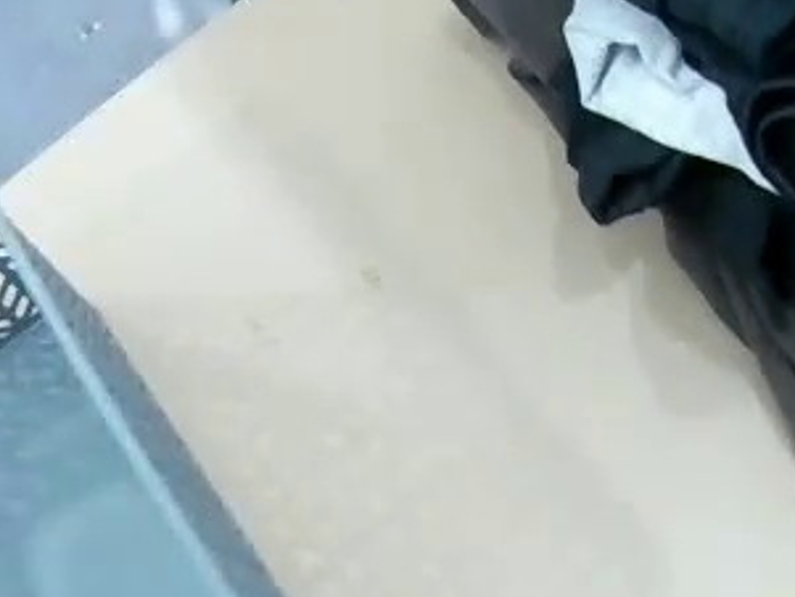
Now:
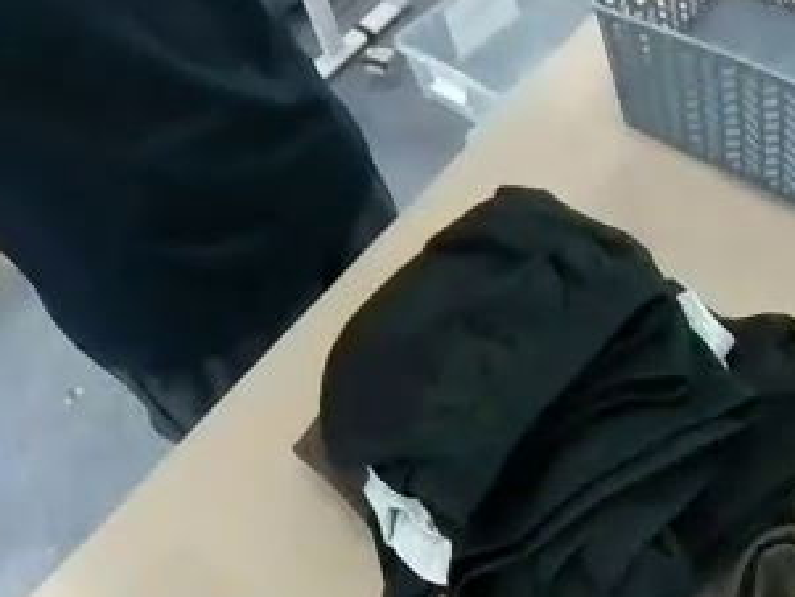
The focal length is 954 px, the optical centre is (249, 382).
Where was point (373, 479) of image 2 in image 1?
[591, 1]
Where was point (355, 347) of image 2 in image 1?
out of view
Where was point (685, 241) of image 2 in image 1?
out of view
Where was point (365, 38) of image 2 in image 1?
out of view
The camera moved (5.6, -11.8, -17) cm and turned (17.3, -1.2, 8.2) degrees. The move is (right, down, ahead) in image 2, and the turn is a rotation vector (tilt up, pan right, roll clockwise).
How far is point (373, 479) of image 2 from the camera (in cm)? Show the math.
Same point in image 1: (591, 1)
Lens distortion: too large to triangulate
Estimated depth ≈ 55.1 cm
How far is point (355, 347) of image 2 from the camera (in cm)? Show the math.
Same point in image 1: out of view, so can't triangulate
Estimated depth ≈ 55.1 cm
